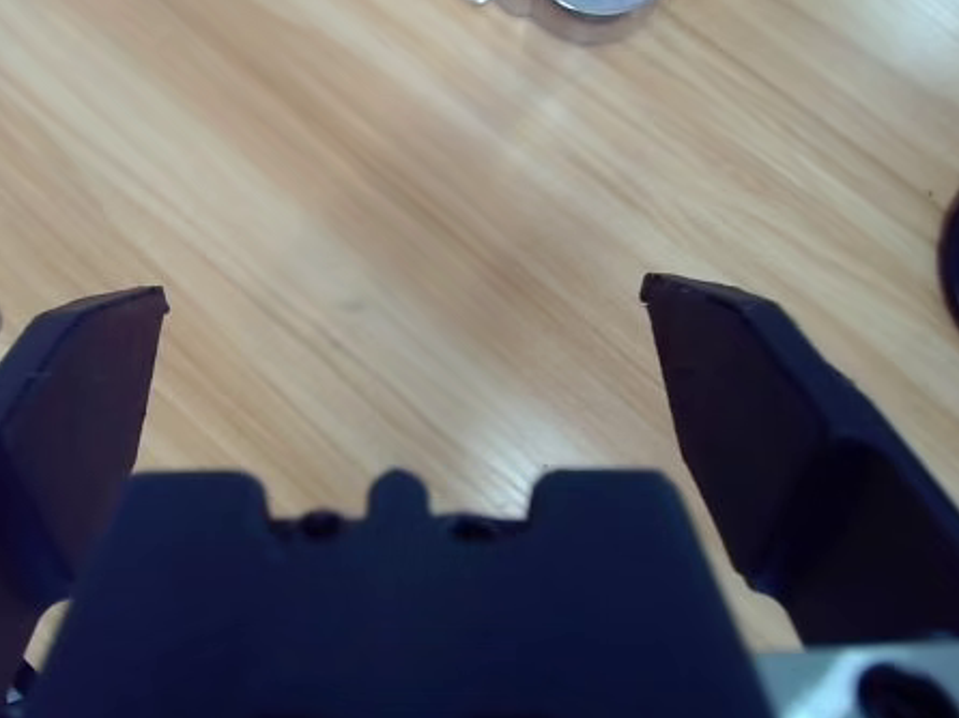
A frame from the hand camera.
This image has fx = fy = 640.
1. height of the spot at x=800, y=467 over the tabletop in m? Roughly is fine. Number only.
0.22
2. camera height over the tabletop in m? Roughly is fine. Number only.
0.30
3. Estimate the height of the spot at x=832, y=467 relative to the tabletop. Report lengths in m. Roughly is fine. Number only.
0.22
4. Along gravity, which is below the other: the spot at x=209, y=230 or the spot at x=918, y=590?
spot at x=209, y=230
